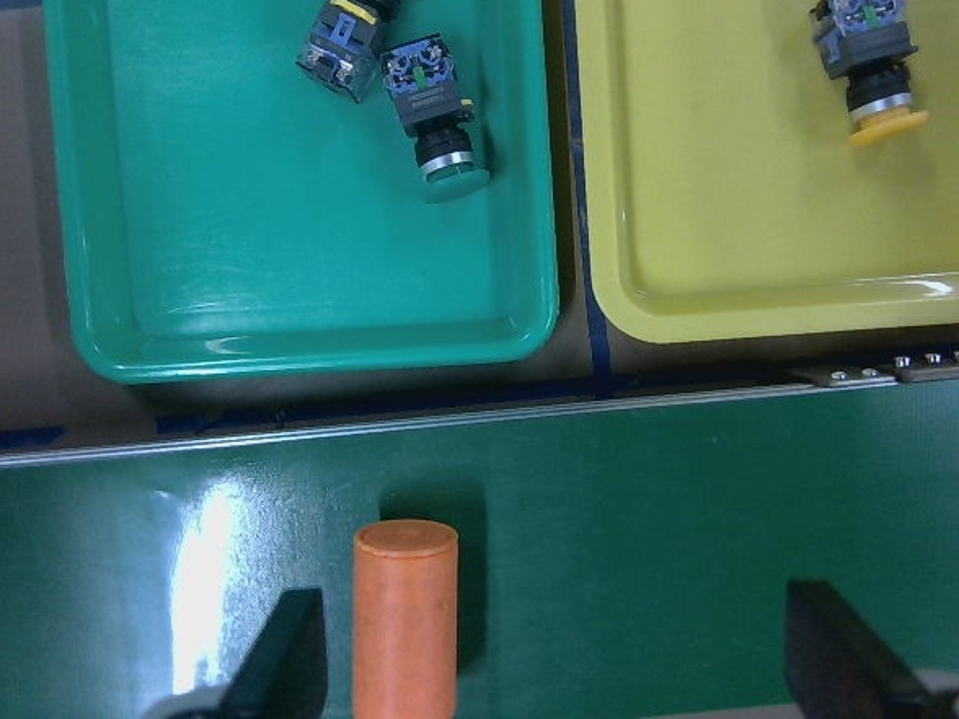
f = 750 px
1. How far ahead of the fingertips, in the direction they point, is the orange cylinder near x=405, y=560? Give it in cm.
15.8 cm.
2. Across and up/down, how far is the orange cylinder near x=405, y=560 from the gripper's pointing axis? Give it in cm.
Left 5.1 cm, down 5.5 cm.
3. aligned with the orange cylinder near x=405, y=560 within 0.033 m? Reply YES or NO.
NO.
